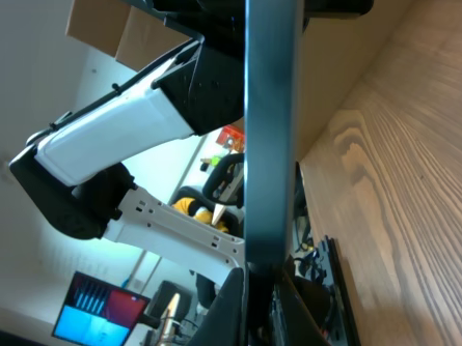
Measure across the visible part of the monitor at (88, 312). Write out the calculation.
Physical size ≈ 32.2 cm
Opposite edges: (64, 303), (133, 329)
Apparent size = sqrt((133 - 64)^2 + (329 - 303)^2) = 74 px
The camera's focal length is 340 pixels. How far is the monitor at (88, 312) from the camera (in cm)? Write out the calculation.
Distance from the camera = focal length * physical size / apparent size = 340 * 32.2 / 74 = 147.9 cm
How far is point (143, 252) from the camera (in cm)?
307.7
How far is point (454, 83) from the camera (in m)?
0.514
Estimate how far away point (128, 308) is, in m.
1.456
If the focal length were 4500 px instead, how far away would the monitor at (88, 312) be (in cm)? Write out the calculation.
Distance from the camera = focal length * physical size / apparent size = 4500 * 32.2 / 74 = 1958.1 cm
